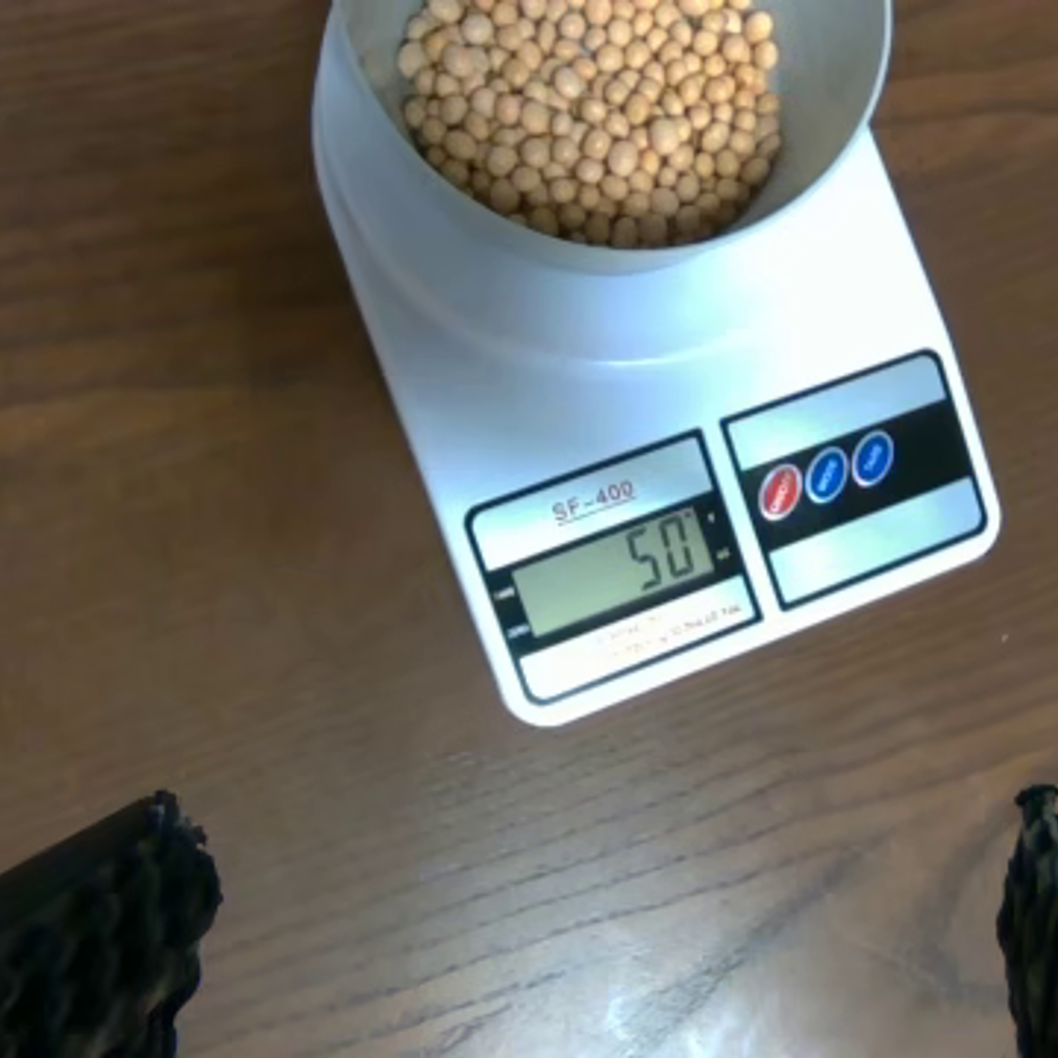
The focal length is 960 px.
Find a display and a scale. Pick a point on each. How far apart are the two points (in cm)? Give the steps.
Display: pixel (650, 556), depth ≈ 25.6 cm
Scale: pixel (689, 424), depth ≈ 25.8 cm
Gap in the image plane ≈ 3.7 cm
Depth gap = 25.8 − 25.6 = 0.2 cm
Distance = √(gap in the image plane² + depth gap²) = √(3.7² + 0.2²) = 3.7 cm
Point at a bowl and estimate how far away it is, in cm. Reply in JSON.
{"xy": [827, 107], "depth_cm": 22.5}
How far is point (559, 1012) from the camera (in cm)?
26.1
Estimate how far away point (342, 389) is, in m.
0.265
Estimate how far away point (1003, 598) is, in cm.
29.1
